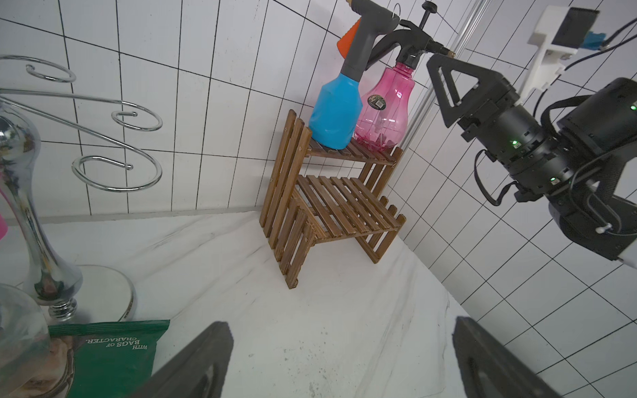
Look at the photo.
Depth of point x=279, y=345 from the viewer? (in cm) Approx. 40.8 centimeters.
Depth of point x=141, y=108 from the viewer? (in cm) Approx. 41.7 centimeters.
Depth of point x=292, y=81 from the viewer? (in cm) Approx. 53.5 centimeters.
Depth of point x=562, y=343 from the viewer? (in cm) Approx. 52.1 centimeters.
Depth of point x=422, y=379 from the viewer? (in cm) Approx. 45.1 centimeters.
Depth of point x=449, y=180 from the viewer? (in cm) Approx. 71.2 centimeters.
